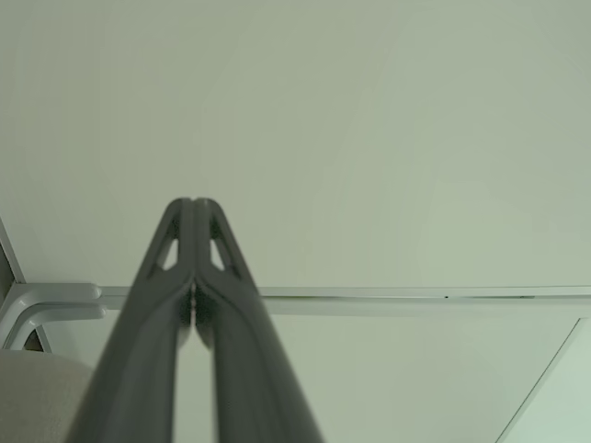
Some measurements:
Q1. What's the z-distance of pixel <17, 76> from the camera?
A1. 57.2 cm from the camera.

Q2. What's the z-distance of pixel <479, 145> from the camera?
A2. 74.6 cm from the camera.

Q3. What's the z-distance of pixel <351, 389> from the camera?
A3. 110.9 cm from the camera.

Q4. What's the z-distance of pixel <278, 281> from the camera?
A4. 89.9 cm from the camera.

Q5. What's the z-distance of pixel <491, 24> from the camera?
A5. 62.7 cm from the camera.

Q6. What's the z-distance of pixel <487, 369> from the camera?
A6. 109.2 cm from the camera.

Q7. How far away does pixel <24, 253> sit from the point where this was shot?
A7. 77.7 cm.

Q8. Can you estimate how far pixel <351, 389> is from pixel <491, 24>?
A8. roughly 80.5 cm

